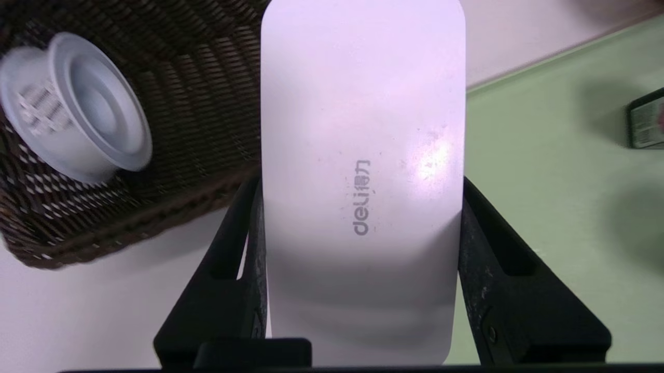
**How far off is the surface at (413, 167) from whoever took this picture, in cm? Reply in plain English.**
The surface at (413, 167) sits about 10.8 cm away.

**Of the two, the white round tub at (72, 109) and the grey logo at (361, 196), which one is farther back? Reply in plain English.**
The white round tub is farther.

**Work out how far the grey logo at (361, 196) is from the white round tub at (72, 109). Report lengths in cm. Reply in plain English.**
approx 20.9 cm

**Is the gap between the camera and the surface at (66, 203) smaller than 17 cm? Reply YES or NO.**
NO.

**How far does the surface at (603, 70) lie from the point of view of this shot, in cm? Reply in plain English.**
It's roughly 28.8 cm from the lens.

